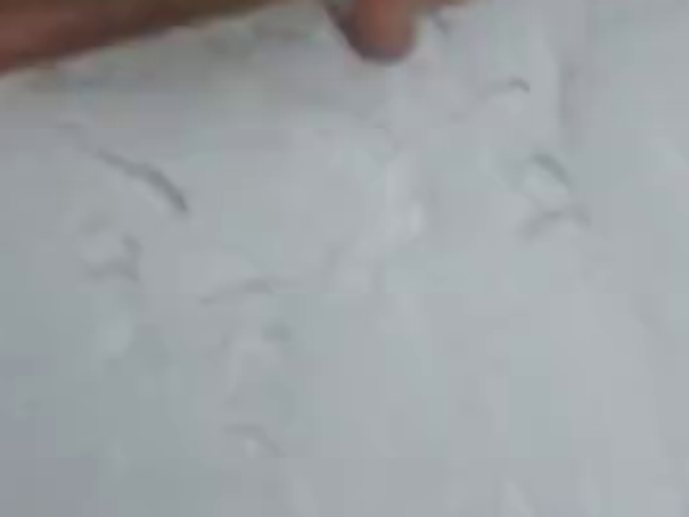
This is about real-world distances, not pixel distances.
Going straight from the spot at <664, 189> to the spot at <438, 271> covers 2.6 centimeters.
The camera is separated from the spot at <173, 279> by 13.1 centimeters.
The range from the camera to the spot at <368, 245> is 12.9 centimeters.
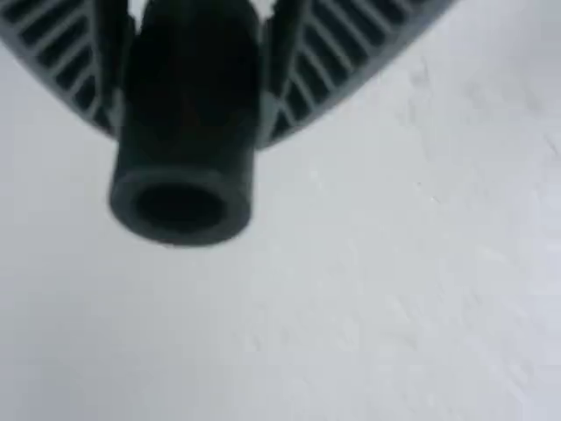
Going straight from the black sleeve near <184, 167> to the spot at <429, 366> covers 26.8 centimeters.
The camera is separated from the spot at <505, 402> by 26.8 centimeters.
The range from the camera to the black sleeve near <184, 167> is 5.4 centimeters.
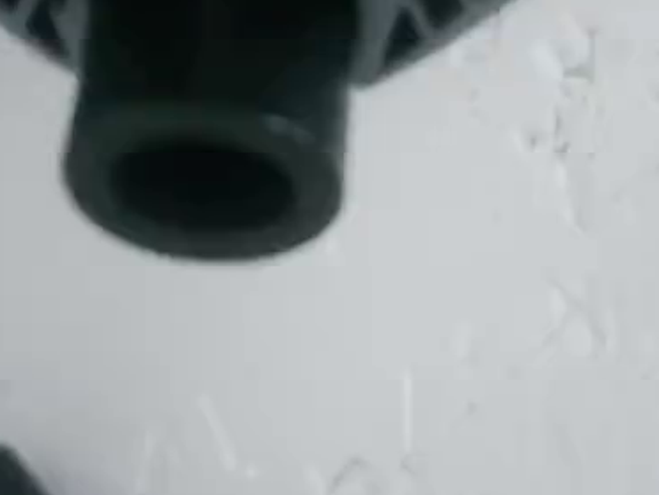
Going straight from the spot at <466, 199> to the spot at <610, 128> covers 4.8 centimeters.
The camera is separated from the spot at <466, 199> by 23.9 centimeters.
The range from the camera to the spot at <546, 187> is 23.5 centimeters.
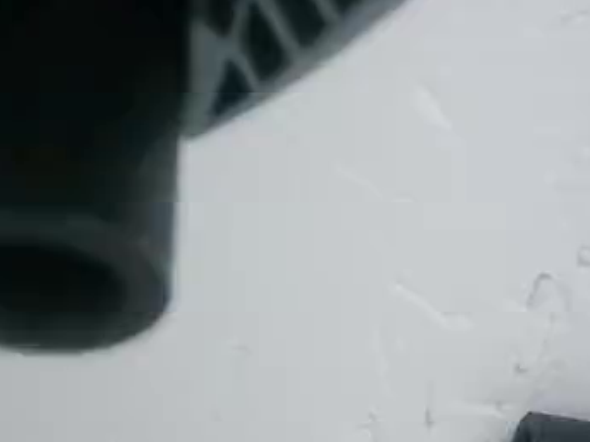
Going straight from the spot at <249, 391> to the spot at <405, 288> covers 6.5 centimeters.
The camera is separated from the spot at <307, 391> by 25.9 centimeters.
The range from the camera to the spot at <247, 346> is 26.4 centimeters.
